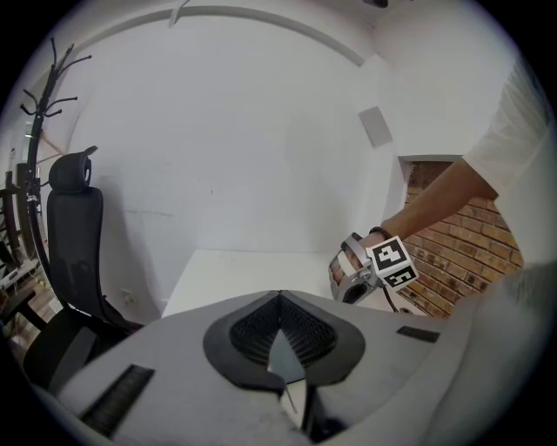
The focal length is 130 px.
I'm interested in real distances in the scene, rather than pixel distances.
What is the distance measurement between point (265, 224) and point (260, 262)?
178 mm

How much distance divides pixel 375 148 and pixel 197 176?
3.381 ft

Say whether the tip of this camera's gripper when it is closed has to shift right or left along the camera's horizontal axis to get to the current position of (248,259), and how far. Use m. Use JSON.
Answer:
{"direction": "left", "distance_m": 0.148}

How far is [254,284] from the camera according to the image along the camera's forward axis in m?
0.402

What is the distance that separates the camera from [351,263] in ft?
0.801

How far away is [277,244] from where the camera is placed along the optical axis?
0.654 meters

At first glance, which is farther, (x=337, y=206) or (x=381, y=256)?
(x=337, y=206)

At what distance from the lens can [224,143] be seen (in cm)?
47.4

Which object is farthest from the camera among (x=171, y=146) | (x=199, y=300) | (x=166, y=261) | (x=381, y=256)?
(x=166, y=261)

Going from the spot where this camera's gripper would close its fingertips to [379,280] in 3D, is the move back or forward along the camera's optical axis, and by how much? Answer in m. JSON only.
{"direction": "forward", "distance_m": 0.079}

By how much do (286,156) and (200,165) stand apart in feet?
1.241

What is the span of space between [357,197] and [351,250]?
624 mm

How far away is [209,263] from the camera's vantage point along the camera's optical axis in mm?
455

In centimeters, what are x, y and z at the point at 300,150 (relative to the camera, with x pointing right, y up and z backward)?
(9.4, 34.8, -57.5)

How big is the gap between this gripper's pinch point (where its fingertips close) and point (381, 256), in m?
0.193

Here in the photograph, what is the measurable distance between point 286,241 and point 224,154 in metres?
0.497

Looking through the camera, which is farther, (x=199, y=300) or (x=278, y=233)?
(x=278, y=233)

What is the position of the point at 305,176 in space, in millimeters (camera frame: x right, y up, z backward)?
(122, 228, -614)

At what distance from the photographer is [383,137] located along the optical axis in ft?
1.927

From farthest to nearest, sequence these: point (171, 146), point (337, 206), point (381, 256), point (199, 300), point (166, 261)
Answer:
point (337, 206)
point (166, 261)
point (171, 146)
point (199, 300)
point (381, 256)

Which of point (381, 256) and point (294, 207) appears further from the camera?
point (294, 207)

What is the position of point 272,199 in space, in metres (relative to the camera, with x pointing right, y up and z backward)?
(-0.037, 0.110, -0.594)

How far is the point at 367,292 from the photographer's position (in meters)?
0.238

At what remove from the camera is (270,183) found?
0.573 m

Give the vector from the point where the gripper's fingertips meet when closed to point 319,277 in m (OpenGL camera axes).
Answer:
(0.151, -0.169, -0.391)

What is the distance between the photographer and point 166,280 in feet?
1.703

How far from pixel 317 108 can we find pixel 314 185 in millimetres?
417
